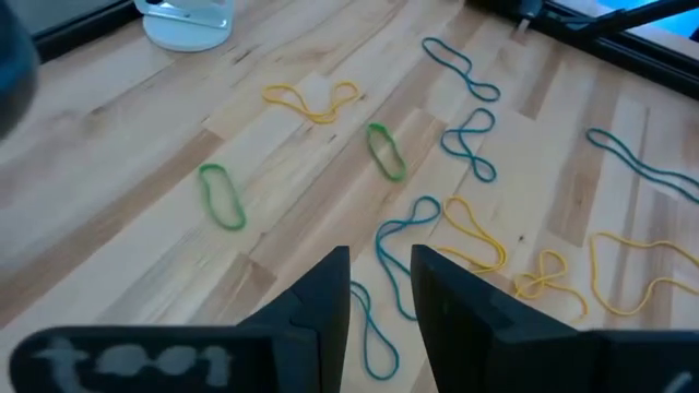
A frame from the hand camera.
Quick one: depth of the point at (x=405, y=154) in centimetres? Approx. 38.2 centimetres.
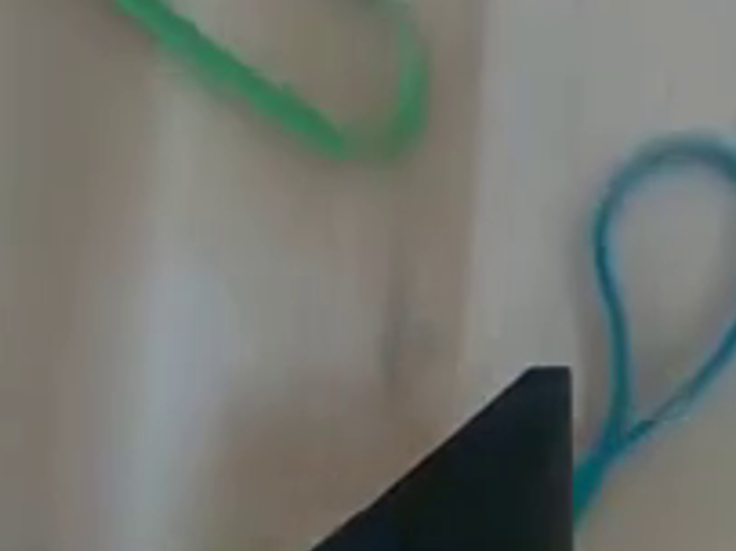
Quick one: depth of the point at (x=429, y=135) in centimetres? Approx. 16.5 centimetres.
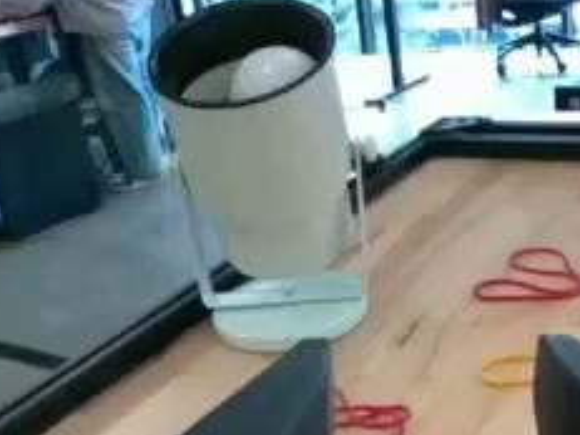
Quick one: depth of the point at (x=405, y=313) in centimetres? Approx. 53.0 centimetres.
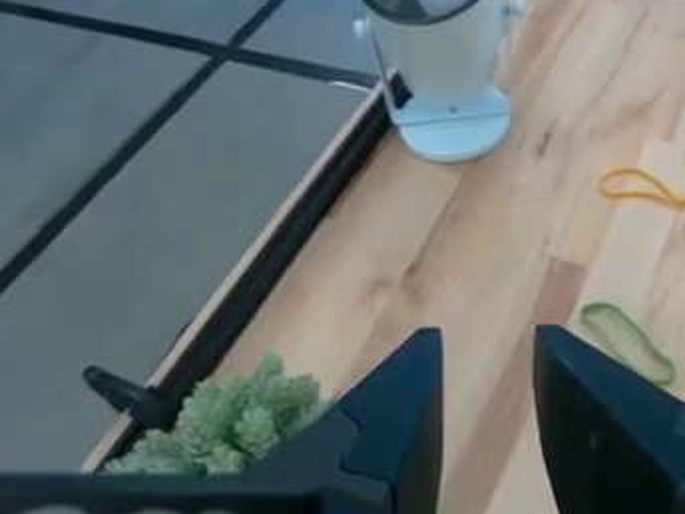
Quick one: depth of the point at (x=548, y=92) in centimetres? Approx. 58.7 centimetres.
